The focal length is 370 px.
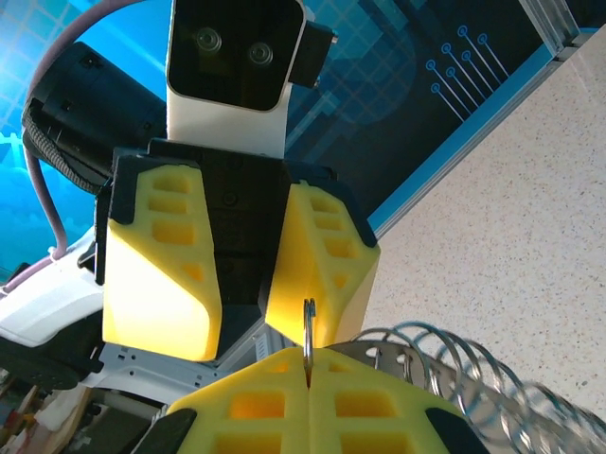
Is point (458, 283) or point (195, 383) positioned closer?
point (195, 383)

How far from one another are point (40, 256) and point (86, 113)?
0.675 meters

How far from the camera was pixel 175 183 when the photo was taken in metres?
0.119

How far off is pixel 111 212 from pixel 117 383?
431mm

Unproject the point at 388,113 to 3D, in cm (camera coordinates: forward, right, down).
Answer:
(69.7, 15.9, -22.1)

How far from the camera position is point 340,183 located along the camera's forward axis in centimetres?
14.9

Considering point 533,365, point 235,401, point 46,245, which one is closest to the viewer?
point 235,401

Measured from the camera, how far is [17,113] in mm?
592

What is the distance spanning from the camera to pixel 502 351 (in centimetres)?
43.1

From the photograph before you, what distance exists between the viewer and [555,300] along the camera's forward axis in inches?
16.39

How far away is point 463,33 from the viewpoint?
64.5cm

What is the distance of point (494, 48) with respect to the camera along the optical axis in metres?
0.667

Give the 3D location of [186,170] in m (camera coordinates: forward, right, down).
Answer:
(0.122, -0.039, -0.020)

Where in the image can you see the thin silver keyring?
[310, 326]

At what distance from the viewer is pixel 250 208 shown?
15.8 cm

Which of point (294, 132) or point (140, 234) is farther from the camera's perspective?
point (294, 132)

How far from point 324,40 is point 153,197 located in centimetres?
8.7

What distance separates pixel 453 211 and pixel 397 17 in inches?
13.31
